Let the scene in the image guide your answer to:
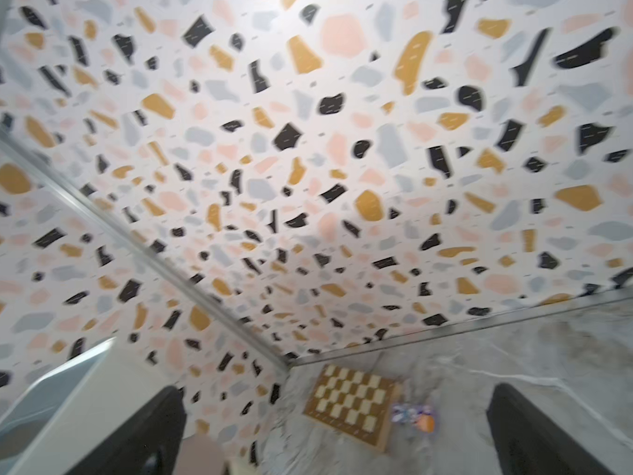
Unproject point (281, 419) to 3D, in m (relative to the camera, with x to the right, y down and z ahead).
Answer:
(-0.088, 0.452, 0.867)

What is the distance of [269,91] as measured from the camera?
0.492m

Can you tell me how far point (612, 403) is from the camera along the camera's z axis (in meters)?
0.418

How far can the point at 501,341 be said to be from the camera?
58.1 centimetres

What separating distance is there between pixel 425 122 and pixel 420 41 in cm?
10.1

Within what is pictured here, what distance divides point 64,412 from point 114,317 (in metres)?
0.636

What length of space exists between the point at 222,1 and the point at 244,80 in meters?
0.098

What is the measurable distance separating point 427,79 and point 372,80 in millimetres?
75

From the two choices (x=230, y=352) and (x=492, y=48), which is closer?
(x=492, y=48)

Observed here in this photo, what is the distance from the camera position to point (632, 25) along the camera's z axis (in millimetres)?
310

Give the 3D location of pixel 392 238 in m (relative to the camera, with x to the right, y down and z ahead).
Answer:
(0.150, 0.001, 0.604)

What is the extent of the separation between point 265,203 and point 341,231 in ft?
0.538

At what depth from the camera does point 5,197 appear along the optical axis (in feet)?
2.303

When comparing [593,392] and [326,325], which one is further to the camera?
[326,325]

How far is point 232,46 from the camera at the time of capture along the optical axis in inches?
18.35

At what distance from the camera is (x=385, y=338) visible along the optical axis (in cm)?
81.1

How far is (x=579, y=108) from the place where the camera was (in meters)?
0.374

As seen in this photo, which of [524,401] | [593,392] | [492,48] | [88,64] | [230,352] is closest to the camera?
[524,401]

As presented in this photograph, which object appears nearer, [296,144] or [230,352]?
[296,144]

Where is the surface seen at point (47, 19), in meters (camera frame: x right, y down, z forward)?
(-0.437, -0.334, 0.528)

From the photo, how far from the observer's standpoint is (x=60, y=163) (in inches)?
29.05

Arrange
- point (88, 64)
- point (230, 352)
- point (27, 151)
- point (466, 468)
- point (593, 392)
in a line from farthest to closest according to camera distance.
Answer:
1. point (230, 352)
2. point (27, 151)
3. point (88, 64)
4. point (466, 468)
5. point (593, 392)

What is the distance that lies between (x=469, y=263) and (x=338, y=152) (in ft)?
1.042
